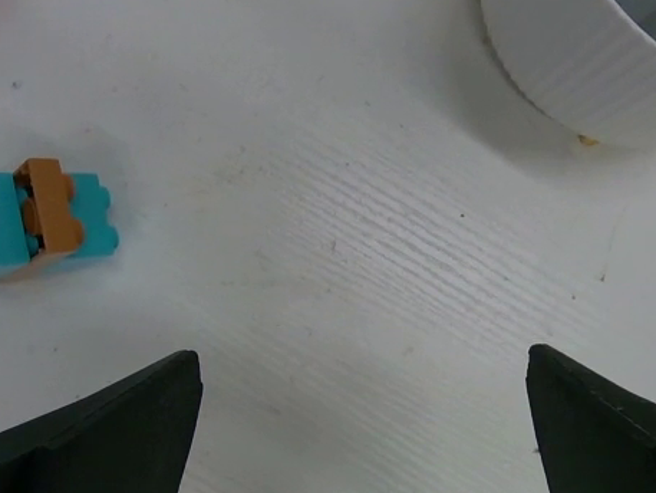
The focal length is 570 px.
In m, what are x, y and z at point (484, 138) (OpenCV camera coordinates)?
(0.073, -0.050, 0.260)

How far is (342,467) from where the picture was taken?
241 mm

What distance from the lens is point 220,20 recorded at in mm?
258

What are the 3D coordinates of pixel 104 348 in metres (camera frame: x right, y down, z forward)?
(-0.092, 0.042, 0.241)

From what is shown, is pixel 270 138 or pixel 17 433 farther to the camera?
pixel 270 138

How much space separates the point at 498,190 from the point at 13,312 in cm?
21.4

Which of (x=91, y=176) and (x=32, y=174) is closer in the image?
(x=32, y=174)

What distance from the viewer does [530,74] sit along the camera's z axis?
0.750ft

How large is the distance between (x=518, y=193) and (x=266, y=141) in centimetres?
11.7

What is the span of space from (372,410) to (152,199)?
5.13 inches

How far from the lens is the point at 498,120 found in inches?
10.31

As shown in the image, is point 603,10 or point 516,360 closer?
point 603,10

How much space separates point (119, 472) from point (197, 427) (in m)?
0.141

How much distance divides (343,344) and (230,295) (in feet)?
0.174

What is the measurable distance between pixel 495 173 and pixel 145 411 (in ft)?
0.640

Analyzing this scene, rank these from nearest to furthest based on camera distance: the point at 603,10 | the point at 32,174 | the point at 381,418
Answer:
the point at 603,10
the point at 32,174
the point at 381,418

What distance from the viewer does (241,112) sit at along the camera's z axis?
0.255m

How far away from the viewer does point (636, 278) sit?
10.17 inches

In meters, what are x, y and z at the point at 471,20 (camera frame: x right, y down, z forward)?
(0.067, -0.105, 0.266)

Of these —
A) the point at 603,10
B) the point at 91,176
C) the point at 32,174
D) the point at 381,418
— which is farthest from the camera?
the point at 381,418

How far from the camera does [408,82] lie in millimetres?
261

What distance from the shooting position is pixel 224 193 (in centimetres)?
25.1

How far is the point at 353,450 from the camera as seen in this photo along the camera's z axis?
24.2 centimetres
